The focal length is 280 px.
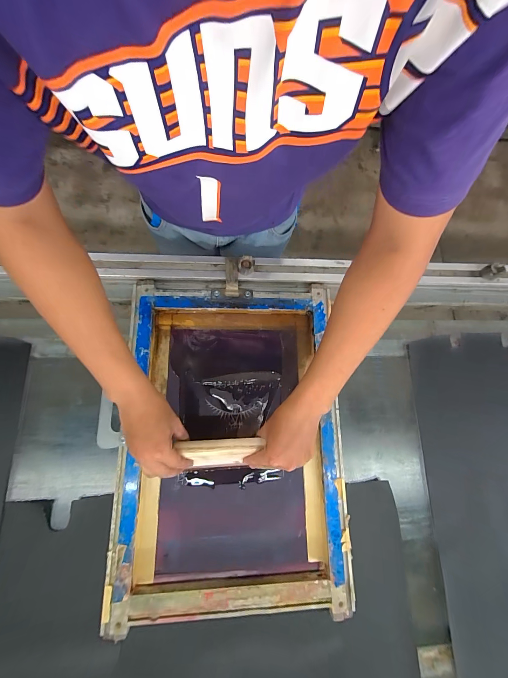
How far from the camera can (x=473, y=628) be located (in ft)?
1.567

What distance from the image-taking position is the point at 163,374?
1.774ft

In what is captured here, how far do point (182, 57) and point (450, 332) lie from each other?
0.662 m

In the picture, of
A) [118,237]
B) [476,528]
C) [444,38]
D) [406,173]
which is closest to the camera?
[444,38]

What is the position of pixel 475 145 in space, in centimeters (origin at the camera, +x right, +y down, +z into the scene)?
(17.2, -15.0, 21.8)

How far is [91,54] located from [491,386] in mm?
801

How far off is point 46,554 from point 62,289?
18.27 inches

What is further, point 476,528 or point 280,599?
point 476,528

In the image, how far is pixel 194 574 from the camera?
0.466 m

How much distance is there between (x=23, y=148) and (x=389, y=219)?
344 millimetres

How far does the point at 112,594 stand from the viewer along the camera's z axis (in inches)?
16.73

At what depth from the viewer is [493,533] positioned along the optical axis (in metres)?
0.536

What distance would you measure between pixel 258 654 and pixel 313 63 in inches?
31.43

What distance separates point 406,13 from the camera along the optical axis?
0.157m

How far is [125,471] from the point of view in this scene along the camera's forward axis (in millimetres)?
471

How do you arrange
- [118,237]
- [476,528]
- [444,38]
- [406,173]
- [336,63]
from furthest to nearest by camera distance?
1. [118,237]
2. [476,528]
3. [406,173]
4. [336,63]
5. [444,38]

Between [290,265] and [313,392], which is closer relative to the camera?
[313,392]

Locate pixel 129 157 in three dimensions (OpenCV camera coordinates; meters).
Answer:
(-0.122, -0.178, 0.274)

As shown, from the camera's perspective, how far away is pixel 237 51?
19.9cm

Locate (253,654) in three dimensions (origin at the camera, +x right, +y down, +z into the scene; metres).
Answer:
(-0.001, 0.552, 0.490)

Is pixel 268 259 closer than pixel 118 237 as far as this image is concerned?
Yes

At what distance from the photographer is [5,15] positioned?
162 millimetres

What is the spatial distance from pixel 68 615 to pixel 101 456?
0.254 m
